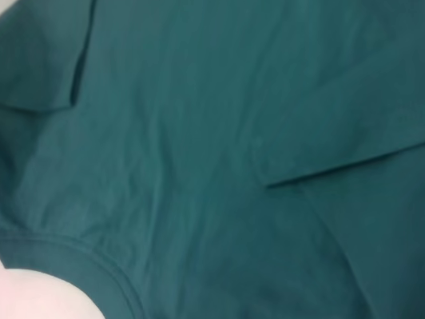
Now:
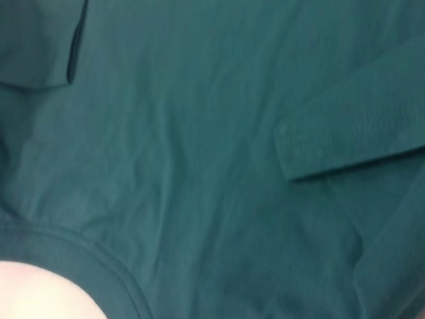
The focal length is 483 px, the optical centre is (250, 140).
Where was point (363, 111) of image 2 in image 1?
[326, 124]
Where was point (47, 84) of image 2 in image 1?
[52, 107]
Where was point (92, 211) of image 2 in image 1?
[91, 219]
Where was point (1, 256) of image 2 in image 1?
[9, 264]
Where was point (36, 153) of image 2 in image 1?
[41, 169]
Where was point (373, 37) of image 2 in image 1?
[334, 61]
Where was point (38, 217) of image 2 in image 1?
[42, 226]
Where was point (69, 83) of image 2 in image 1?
[72, 105]
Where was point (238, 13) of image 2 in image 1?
[222, 41]
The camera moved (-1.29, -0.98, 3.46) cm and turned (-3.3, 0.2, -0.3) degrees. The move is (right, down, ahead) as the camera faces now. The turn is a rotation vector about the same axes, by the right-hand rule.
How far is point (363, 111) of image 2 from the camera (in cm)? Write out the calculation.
Same point in image 1: (326, 124)
Lens distortion: small
With the camera's turn undone = (326, 124) rotated by (3.3, -0.2, 0.3) degrees = (325, 96)
Parallax in x = 325 − 363 = -38 px
Pixels from centre = 325 − 250 = 75 px
Depth = (focal length × move right − pixels from centre × move ahead) / parallax = (483 × (-1.29) − 75 × 3.46) / (-38) = (-623.07 − 259.5) / (-38) = -882.57 / (-38) = 23.2 cm
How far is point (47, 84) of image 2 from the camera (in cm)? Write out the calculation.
Same point in image 1: (52, 107)
Lens distortion: small
With the camera's turn undone = (52, 107) rotated by (3.3, -0.2, 0.3) degrees = (49, 78)
Parallax in y = 78 − 84 = -6 px, too small to triangulate
Estimated depth ≈ 38.2 cm
